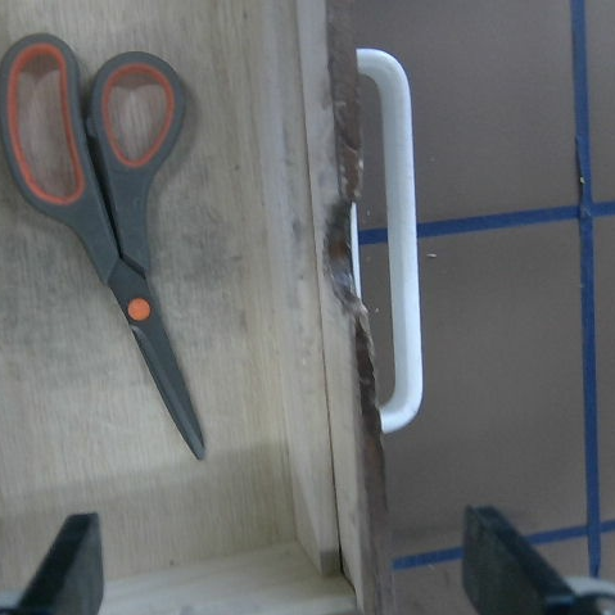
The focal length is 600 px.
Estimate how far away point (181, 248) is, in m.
0.274
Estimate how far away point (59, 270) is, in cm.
26.3
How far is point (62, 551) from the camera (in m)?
0.126
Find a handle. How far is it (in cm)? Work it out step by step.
Position in the image: (375, 63)
Endpoints: (382, 51), (406, 424)
Apparent size = sqrt((406 - 382)^2 + (424 - 51)^2) = 374 px
Actual size ≈ 15.9 cm
Distance from the camera = focal length * actual size / apparent size = 600 * 15.9 / 374 = 25.5 cm
